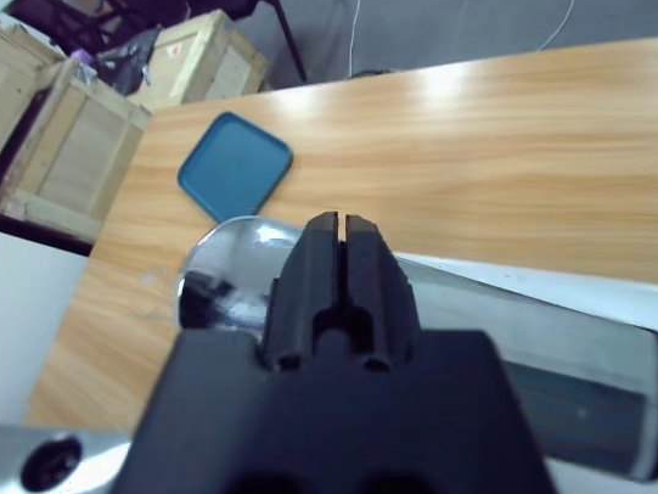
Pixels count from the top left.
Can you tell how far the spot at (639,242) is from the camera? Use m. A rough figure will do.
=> 0.31
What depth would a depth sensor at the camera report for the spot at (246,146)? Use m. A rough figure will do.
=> 0.63
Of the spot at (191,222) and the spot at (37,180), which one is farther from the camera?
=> spot at (37,180)
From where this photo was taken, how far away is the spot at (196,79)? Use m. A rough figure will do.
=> 1.22
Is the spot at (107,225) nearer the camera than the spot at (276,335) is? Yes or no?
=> No.
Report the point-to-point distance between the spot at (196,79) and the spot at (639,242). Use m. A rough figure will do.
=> 1.29
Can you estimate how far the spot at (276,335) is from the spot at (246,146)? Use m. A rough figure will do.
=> 0.60
